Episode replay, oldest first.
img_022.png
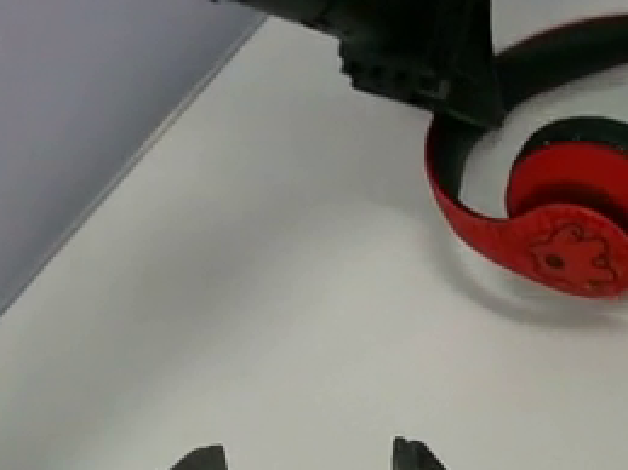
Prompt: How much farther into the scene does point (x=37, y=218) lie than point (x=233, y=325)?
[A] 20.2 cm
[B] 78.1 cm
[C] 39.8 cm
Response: A

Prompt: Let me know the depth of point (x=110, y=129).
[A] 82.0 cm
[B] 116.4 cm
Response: A

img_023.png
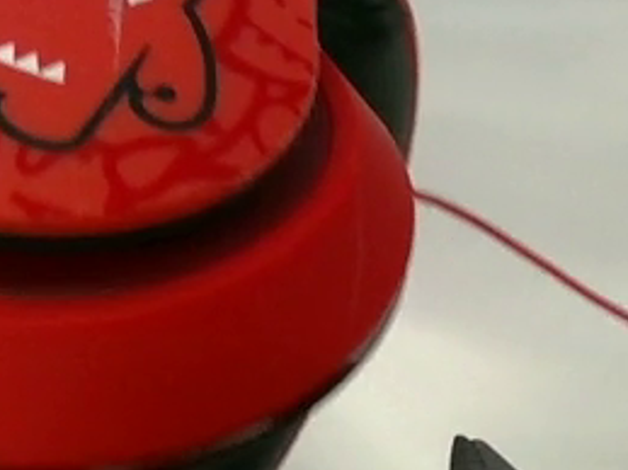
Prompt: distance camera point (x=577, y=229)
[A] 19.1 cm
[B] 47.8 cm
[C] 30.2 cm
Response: B

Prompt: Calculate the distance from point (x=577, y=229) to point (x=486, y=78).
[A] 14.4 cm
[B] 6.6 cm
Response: A

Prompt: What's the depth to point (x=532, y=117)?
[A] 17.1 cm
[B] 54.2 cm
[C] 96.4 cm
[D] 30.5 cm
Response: B

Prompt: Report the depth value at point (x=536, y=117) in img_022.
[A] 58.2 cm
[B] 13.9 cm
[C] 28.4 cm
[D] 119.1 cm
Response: A

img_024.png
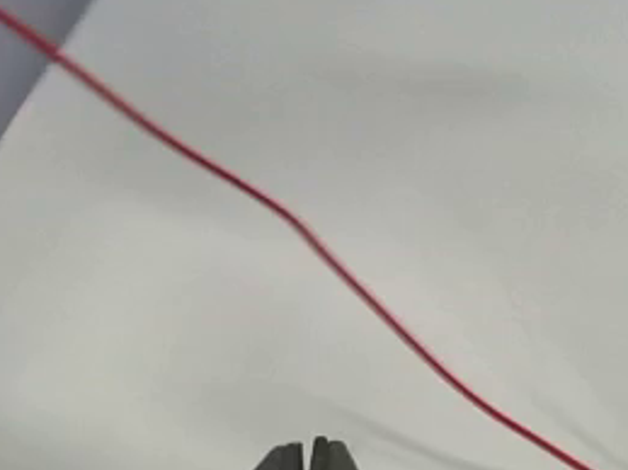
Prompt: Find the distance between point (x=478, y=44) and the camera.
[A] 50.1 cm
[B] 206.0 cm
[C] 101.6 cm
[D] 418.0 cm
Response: A

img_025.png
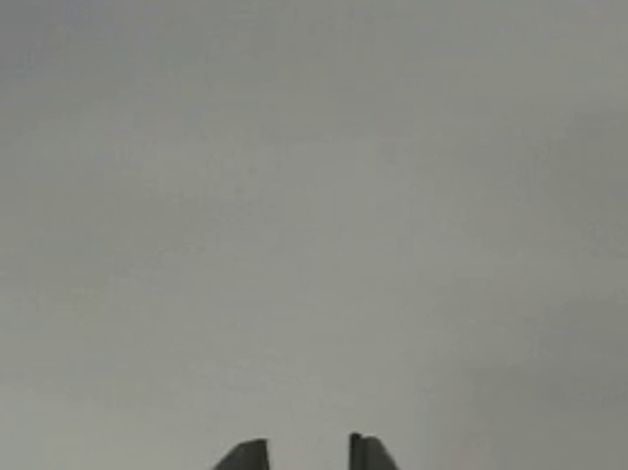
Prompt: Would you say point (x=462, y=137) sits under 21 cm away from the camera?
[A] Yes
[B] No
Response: B

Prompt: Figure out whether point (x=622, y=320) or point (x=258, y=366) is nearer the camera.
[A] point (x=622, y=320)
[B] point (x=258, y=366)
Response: A

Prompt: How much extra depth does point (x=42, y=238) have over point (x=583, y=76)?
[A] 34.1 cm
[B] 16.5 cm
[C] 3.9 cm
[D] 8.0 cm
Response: D

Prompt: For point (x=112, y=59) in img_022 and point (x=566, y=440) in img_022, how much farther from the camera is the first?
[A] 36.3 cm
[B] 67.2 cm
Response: A

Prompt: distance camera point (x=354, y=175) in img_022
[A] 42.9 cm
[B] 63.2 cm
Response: B

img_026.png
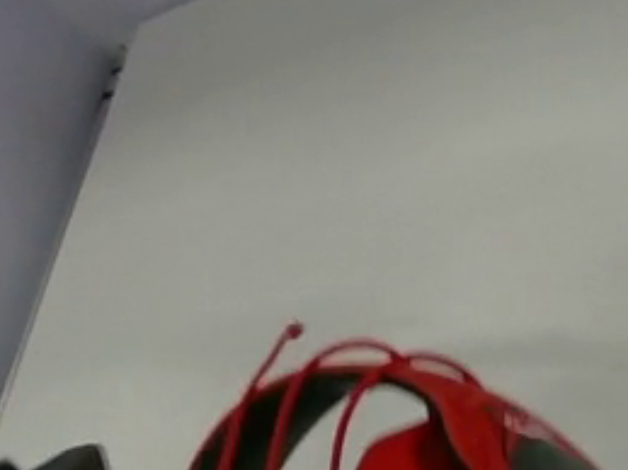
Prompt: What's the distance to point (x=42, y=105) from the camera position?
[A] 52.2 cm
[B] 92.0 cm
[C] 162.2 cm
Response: B

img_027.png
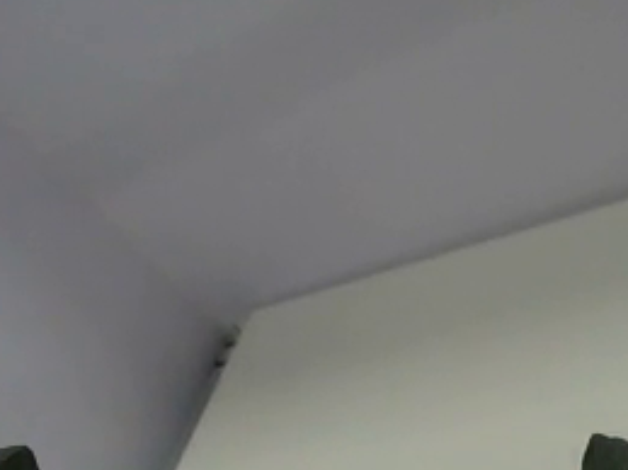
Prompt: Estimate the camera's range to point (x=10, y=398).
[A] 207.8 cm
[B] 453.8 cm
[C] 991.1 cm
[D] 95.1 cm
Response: D

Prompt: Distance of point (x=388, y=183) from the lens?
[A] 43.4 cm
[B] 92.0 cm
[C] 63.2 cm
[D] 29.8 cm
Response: B

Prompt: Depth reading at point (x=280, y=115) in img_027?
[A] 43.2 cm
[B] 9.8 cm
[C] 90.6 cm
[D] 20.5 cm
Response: C

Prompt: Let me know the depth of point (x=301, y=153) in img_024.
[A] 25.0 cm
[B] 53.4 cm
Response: B

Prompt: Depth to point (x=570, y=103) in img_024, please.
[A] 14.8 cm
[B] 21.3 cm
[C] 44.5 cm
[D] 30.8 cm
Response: C

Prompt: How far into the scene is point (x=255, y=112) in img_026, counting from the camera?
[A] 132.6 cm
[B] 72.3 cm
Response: B

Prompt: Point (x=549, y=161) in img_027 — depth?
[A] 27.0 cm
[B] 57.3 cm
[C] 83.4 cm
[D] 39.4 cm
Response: C

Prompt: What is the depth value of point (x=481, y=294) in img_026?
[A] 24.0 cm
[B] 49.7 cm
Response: B

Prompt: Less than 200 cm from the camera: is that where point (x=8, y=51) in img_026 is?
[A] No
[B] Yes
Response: B

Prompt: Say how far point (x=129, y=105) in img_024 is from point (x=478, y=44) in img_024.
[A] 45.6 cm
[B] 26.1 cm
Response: B

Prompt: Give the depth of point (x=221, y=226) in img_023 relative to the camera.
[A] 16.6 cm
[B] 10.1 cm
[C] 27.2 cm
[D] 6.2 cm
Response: B

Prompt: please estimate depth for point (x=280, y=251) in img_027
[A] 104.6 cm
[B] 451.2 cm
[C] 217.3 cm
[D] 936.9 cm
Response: A

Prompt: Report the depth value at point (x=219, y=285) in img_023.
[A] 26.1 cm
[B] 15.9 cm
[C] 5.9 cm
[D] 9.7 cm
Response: D

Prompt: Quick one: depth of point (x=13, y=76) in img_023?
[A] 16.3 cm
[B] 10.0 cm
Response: B

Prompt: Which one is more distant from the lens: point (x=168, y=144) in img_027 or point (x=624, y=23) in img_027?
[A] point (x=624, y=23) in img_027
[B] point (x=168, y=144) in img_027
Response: B

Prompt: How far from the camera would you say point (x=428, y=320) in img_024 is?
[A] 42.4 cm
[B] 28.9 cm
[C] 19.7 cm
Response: A

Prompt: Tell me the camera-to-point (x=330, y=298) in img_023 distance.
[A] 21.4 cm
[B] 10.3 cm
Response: B

